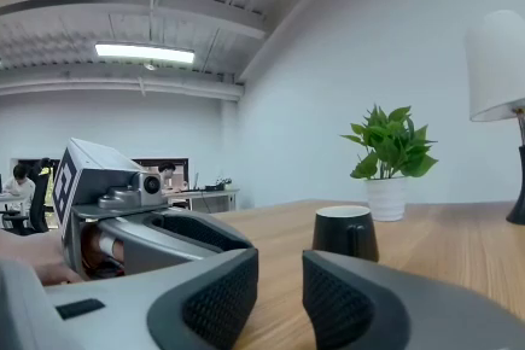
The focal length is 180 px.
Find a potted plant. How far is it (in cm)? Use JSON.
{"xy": [388, 157], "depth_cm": 37.6}
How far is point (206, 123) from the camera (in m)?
3.088
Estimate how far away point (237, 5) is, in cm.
183.9
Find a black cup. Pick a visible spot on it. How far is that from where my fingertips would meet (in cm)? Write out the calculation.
Where the fingertips would meet: pixel (264, 247), depth ≈ 10.7 cm
Black cup: pixel (344, 232), depth ≈ 18.6 cm
Ahead = object depth − fingertip depth = 18.6 − 10.7 = 7.9 cm
Right of the fingertips ≈ 8.2 cm
Down from the fingertips ≈ 2.4 cm
Total distance = √(ahead² + right² + down²) = √(7.9² + 8.2² + 2.4²) = 11.6 cm
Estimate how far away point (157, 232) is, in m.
0.103
